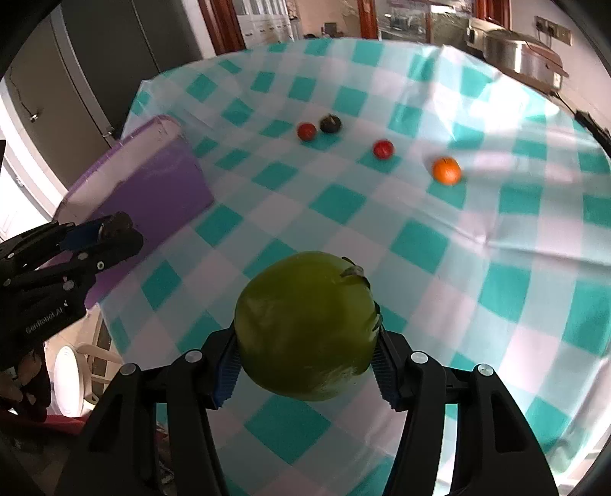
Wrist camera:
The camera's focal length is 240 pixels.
Pixel <264, 122> — depth in centimetres? Format: JSON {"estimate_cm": 44.2}
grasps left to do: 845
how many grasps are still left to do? There are 845 grasps left to do.
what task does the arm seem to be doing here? picking up or moving a piece of produce
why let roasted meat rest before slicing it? Resting helps the meat hold on to its juices when it's cut.
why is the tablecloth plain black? It isn't plain black, it has a teal and white checked pattern.
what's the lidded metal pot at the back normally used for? cooking food
Give me the range from the camera to the large green fruit seen at <305, 327>. I need it in centimetres. Format: JSON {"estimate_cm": 7.1}
